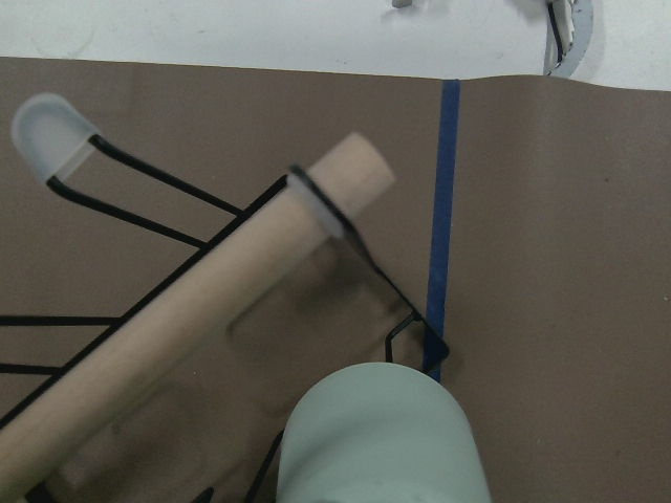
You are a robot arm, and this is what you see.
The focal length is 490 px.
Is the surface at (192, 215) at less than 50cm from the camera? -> Yes
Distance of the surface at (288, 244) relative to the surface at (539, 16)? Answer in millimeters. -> 381mm
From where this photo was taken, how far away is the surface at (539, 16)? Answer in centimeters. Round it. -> 38cm
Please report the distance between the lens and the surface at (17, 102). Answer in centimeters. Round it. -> 30cm
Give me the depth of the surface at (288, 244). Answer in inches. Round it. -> 4in
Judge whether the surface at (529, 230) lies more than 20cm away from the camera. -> Yes
